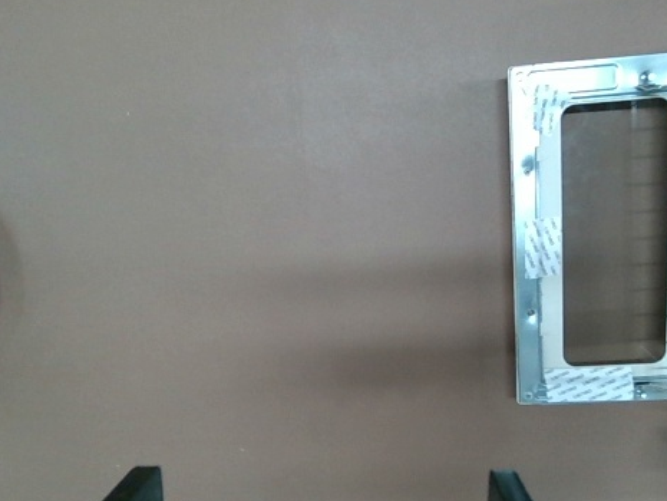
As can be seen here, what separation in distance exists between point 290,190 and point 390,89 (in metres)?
0.126

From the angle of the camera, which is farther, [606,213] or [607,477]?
[607,477]

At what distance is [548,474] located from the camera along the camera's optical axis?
52.2cm

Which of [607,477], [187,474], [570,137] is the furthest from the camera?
[187,474]

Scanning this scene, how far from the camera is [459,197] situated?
497mm

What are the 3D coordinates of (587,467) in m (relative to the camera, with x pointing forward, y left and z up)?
(0.516, -0.250, -0.214)

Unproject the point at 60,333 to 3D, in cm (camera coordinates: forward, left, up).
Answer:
(55.7, 26.8, -8.3)

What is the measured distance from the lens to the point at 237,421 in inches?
21.61

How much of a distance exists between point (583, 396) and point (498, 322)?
99mm

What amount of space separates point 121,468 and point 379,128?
1.406 feet

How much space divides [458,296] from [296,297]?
152 millimetres

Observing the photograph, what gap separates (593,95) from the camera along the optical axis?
1.442 ft

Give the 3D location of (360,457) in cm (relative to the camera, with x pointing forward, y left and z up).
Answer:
(54.0, -2.7, -20.6)

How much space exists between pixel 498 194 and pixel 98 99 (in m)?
0.372

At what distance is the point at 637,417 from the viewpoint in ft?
1.654

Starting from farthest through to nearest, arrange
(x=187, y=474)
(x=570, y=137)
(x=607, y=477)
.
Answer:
(x=187, y=474) → (x=607, y=477) → (x=570, y=137)

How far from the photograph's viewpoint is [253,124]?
0.509 meters

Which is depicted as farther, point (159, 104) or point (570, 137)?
point (159, 104)

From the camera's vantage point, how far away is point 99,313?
0.550m

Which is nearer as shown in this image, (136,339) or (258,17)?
(258,17)

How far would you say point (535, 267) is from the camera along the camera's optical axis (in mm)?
463

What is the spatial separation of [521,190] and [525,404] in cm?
19.1

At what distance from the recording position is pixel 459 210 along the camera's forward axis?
49.9 cm
